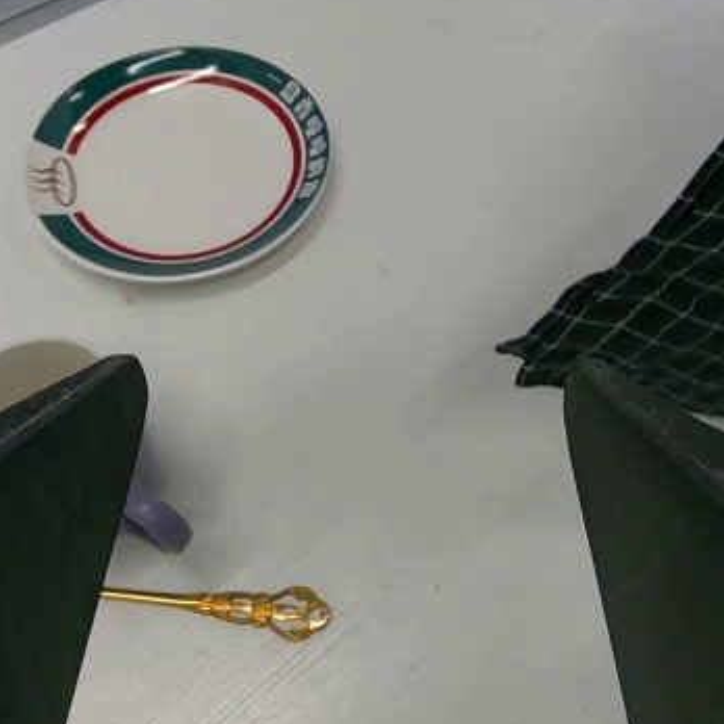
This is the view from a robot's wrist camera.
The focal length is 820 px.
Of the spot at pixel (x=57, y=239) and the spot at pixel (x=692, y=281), the spot at pixel (x=57, y=239) is lower.
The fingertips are 292 mm off the work surface.
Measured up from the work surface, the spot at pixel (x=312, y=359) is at 0 mm.
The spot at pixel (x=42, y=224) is 18 mm above the work surface.
